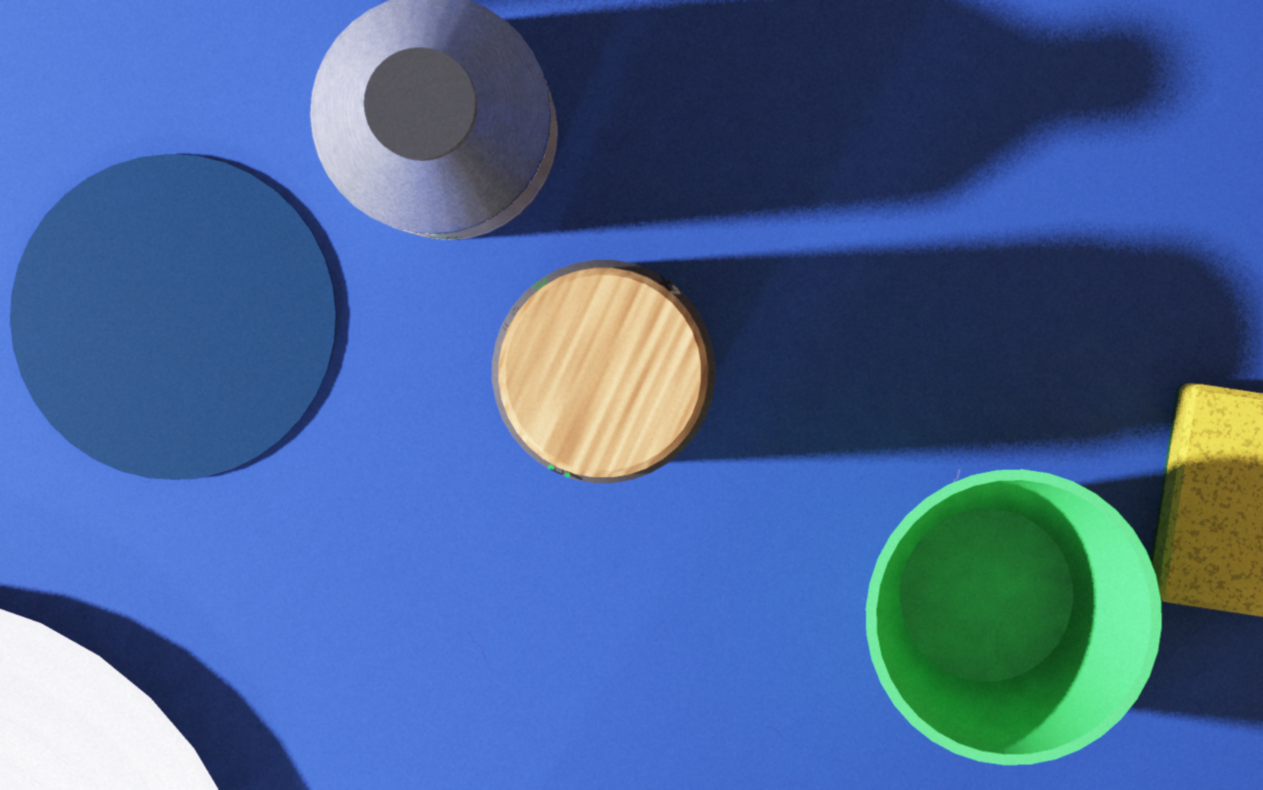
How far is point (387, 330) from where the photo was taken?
120.1cm

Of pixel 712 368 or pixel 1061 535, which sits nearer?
pixel 712 368

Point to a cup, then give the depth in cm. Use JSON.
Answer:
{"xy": [1013, 617], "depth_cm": 119.9}

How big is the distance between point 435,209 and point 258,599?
0.191m

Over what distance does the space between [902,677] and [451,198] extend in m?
0.205

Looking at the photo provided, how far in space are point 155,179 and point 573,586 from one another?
0.184 m

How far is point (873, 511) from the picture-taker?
1203 millimetres

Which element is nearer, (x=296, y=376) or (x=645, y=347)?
(x=645, y=347)

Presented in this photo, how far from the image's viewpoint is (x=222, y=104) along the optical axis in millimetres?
1199

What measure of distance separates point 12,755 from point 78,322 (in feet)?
0.453

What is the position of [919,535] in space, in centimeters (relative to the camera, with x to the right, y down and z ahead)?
(8.9, 4.4, 117.9)

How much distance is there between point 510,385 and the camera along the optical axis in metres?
1.054

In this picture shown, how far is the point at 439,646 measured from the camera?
120.3cm

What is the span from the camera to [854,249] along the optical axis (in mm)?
1201

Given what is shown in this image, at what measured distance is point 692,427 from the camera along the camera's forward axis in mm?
1056

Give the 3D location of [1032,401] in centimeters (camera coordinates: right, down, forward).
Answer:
(12.7, 0.2, 120.2)

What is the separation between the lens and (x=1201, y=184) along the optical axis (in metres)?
1.200

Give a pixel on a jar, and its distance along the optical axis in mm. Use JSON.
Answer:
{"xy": [603, 371], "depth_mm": 1054}
